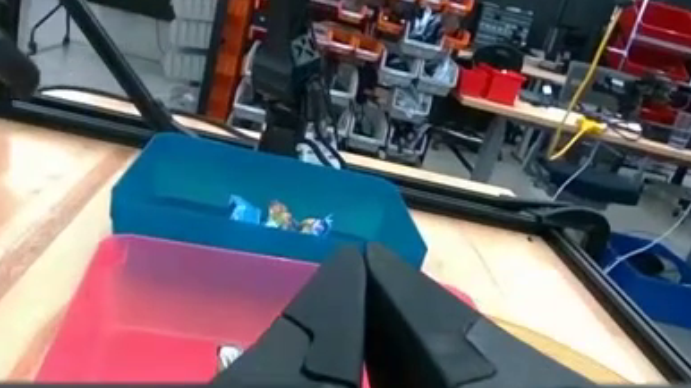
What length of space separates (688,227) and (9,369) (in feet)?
12.202

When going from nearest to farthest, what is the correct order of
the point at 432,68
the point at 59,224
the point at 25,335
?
the point at 25,335 → the point at 59,224 → the point at 432,68

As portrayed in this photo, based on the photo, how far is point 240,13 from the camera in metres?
2.351

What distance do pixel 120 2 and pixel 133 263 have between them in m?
3.482

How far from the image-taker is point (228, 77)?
2.432m

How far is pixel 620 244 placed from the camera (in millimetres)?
2674

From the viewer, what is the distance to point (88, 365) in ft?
1.080

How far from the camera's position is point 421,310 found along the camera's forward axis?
0.249 feet

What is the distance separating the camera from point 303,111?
0.708m

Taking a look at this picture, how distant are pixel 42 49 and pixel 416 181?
3431 millimetres

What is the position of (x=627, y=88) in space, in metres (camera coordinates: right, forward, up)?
(1.258, 2.677, 0.477)

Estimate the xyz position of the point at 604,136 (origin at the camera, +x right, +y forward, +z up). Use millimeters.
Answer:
(964, 2243, 218)

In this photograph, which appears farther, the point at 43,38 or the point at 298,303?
the point at 43,38

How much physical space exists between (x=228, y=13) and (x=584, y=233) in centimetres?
195.1

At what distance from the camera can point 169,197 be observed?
1.823ft

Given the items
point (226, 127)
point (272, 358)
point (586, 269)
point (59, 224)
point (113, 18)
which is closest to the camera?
point (272, 358)

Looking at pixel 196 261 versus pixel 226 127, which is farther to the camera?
pixel 226 127

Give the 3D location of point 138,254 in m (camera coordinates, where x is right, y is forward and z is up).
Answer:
(-0.135, 0.370, -0.040)

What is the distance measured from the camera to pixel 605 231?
766mm

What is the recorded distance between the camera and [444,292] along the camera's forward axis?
8.2 cm

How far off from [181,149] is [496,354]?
1.730 ft

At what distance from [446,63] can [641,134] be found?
91.8cm

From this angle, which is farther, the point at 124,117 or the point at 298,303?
the point at 124,117
